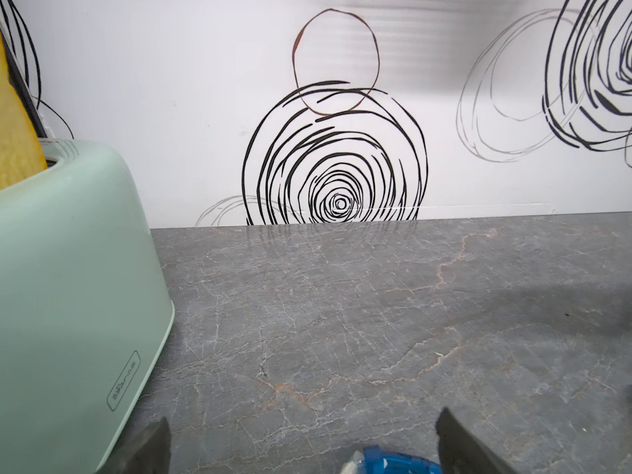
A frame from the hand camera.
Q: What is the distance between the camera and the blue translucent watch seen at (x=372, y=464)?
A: 18.5 centimetres.
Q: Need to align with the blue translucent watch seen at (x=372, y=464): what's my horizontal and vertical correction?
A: Right 4.5 centimetres / down 9.9 centimetres.
